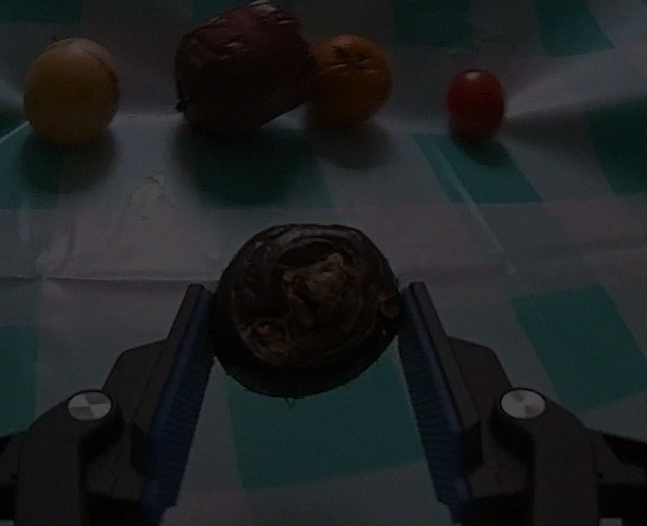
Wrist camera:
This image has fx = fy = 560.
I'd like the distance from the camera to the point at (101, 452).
7.7 centimetres
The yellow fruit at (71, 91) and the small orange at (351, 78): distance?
12.5 centimetres
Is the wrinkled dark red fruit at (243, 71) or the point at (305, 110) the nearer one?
The wrinkled dark red fruit at (243, 71)
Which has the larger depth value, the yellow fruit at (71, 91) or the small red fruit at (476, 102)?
The small red fruit
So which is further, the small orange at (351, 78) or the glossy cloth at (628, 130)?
The glossy cloth
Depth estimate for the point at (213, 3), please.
26.2 centimetres
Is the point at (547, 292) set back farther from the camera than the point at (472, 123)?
No
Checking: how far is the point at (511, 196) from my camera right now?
26.4 centimetres
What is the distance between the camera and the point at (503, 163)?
28.5 centimetres
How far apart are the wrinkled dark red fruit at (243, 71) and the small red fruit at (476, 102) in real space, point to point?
13.0 centimetres
